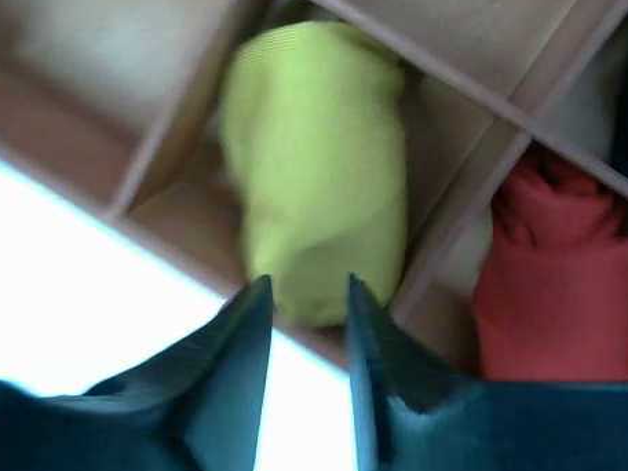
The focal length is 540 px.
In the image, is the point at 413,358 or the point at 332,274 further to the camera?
the point at 332,274

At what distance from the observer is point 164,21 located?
182 mm

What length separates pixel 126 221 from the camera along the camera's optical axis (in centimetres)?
15.9

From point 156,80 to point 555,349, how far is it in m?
0.15

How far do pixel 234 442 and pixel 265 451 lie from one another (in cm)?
13.6

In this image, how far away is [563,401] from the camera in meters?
0.03

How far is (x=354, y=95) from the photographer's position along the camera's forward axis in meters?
0.14

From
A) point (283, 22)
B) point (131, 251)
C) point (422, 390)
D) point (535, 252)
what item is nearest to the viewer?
point (422, 390)

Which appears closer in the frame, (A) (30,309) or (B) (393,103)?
(B) (393,103)

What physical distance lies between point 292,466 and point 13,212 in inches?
6.00

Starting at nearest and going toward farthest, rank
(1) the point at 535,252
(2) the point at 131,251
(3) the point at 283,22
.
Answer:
(1) the point at 535,252
(3) the point at 283,22
(2) the point at 131,251

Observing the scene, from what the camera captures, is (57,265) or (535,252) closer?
(535,252)

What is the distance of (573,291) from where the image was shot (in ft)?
0.46

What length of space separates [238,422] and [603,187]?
110mm

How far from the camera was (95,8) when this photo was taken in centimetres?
18.4

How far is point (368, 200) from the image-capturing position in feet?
0.48

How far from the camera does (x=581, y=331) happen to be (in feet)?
0.48

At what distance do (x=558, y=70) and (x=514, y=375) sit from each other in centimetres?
8.9

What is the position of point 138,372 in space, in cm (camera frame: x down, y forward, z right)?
(2.1, 8.5, -2.7)

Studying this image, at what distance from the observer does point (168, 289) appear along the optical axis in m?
0.21

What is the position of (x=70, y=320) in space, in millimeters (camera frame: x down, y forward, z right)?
(35, 224, -99)

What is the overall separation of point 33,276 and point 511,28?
0.656 feet

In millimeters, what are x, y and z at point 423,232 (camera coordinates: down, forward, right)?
(-1, 177, 36)
